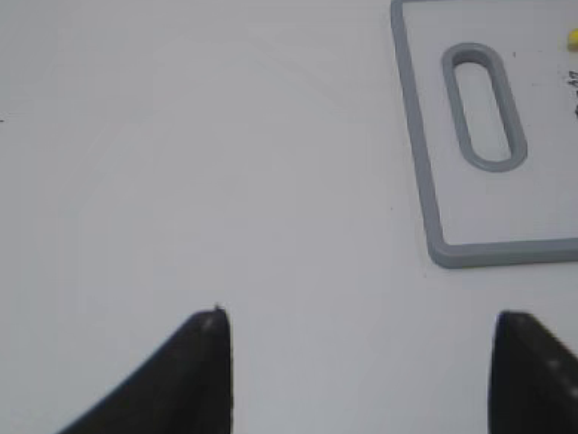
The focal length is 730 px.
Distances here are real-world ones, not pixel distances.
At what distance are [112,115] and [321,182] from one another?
0.145 m

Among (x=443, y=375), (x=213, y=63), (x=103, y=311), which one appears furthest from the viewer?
(x=213, y=63)

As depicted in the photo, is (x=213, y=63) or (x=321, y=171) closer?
(x=321, y=171)

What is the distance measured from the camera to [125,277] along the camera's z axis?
0.397m

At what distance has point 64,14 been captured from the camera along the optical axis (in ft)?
1.760

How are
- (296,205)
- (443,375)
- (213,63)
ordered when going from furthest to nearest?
(213,63), (296,205), (443,375)

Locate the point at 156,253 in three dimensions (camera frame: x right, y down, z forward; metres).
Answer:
(-0.071, 0.019, 0.405)

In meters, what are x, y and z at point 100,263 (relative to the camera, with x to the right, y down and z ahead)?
(-0.100, 0.025, 0.404)

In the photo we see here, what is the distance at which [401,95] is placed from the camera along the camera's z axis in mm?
462

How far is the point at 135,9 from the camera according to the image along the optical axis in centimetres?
53.5

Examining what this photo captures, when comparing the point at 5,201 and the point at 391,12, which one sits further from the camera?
the point at 391,12

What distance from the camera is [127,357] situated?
0.370m

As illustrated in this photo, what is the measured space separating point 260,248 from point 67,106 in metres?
0.172

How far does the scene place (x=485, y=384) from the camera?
347 mm

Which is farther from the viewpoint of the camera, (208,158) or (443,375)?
(208,158)

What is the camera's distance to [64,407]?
0.357 m

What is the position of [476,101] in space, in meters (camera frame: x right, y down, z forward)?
(0.119, -0.073, 0.453)

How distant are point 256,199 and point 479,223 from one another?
127 millimetres

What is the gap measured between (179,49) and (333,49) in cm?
10.6

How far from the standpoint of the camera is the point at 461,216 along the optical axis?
0.398 m

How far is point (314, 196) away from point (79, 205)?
134mm

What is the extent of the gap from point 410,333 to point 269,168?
0.133 metres

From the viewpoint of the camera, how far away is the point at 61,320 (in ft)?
1.263
